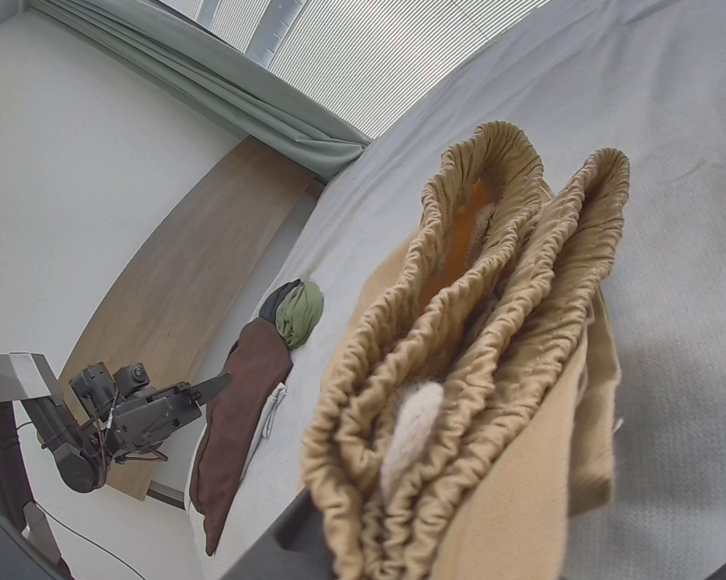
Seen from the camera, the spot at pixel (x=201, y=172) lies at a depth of 109.6 cm.
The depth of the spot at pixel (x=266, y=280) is 109.5 cm.
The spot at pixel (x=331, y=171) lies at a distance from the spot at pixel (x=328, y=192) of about 15.7 cm.
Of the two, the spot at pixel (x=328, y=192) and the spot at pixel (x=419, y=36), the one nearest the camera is the spot at pixel (x=419, y=36).
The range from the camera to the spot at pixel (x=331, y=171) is 127.7 cm.
